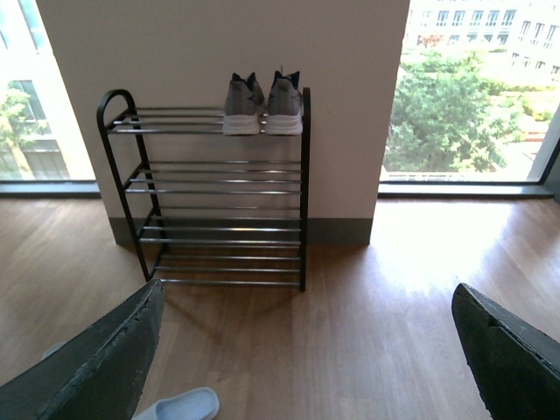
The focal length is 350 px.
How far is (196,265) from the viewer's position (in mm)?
1161

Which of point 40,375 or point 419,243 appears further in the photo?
point 419,243

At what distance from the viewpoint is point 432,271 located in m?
1.129

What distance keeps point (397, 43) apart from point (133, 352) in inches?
35.72

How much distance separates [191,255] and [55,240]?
1.785 feet

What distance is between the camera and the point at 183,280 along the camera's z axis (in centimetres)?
108.4

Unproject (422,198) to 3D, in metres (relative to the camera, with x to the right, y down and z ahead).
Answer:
(0.628, -0.071, 1.538)

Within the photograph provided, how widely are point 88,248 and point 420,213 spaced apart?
127.9 centimetres

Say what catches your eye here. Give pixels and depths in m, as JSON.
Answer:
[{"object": "shoe rack", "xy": [304, 192], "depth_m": 0.870}]

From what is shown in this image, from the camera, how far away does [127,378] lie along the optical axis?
0.080 metres

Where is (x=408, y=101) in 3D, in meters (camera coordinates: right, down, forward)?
(0.534, -0.469, 1.448)

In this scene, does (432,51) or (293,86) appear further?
(432,51)

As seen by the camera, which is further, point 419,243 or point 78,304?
point 419,243

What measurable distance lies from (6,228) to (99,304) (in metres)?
0.660

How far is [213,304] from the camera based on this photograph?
1007 millimetres

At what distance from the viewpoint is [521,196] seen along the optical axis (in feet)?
5.113

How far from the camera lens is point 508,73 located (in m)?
1.371

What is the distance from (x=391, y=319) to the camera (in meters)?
0.967
